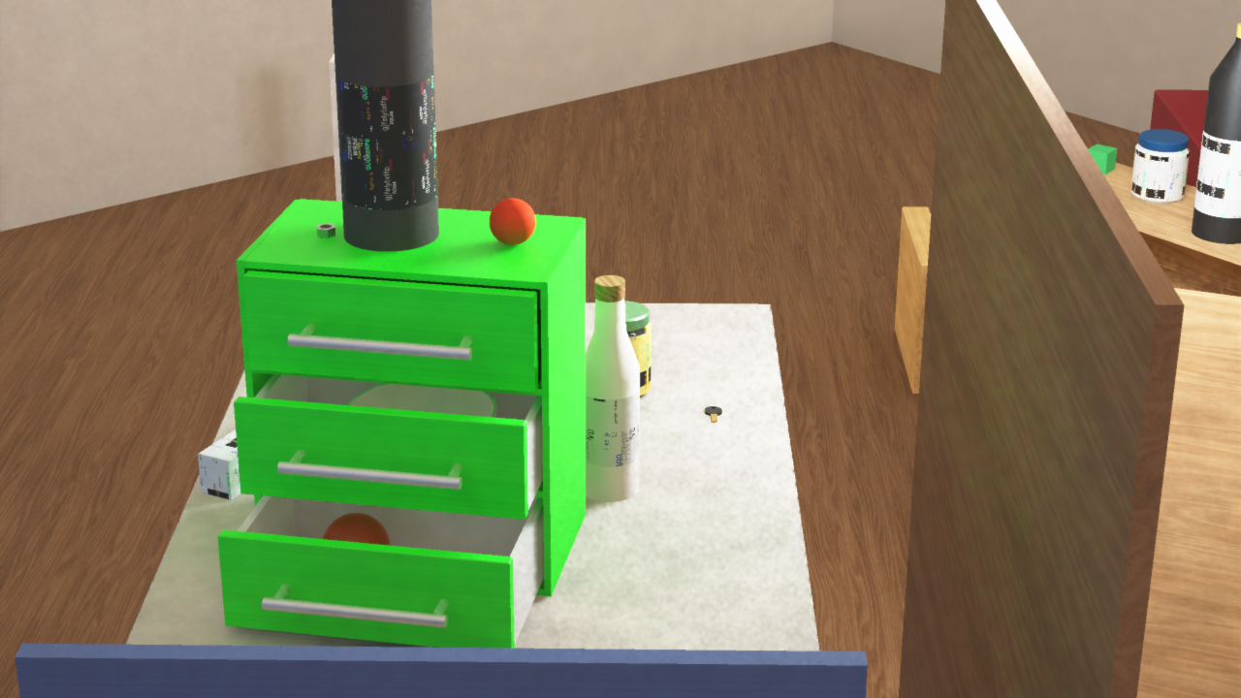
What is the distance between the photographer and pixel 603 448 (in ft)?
6.89

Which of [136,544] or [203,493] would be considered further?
[136,544]

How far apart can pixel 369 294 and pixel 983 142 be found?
27.99 inches

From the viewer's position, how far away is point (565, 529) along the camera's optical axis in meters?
2.00

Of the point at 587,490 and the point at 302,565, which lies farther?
the point at 587,490

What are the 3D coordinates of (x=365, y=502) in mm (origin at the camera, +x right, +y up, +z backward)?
(-230, -139, -1876)

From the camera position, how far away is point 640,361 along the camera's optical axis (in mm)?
2327

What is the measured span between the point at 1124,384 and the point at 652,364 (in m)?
0.96

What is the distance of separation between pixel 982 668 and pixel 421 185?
2.578 feet

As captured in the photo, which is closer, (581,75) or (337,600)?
(337,600)

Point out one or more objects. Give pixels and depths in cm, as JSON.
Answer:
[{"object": "nut", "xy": [326, 231], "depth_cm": 191.9}, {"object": "bottle", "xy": [611, 399], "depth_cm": 207.7}]

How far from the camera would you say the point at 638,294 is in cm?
473.4

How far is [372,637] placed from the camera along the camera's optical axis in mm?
1859

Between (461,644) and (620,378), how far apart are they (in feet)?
1.16

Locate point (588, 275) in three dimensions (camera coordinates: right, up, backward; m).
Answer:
(-0.075, 0.170, -4.837)

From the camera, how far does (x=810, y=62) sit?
21.328 ft

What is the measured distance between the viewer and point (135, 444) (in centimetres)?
401.8

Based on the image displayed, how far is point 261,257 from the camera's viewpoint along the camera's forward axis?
6.157 feet
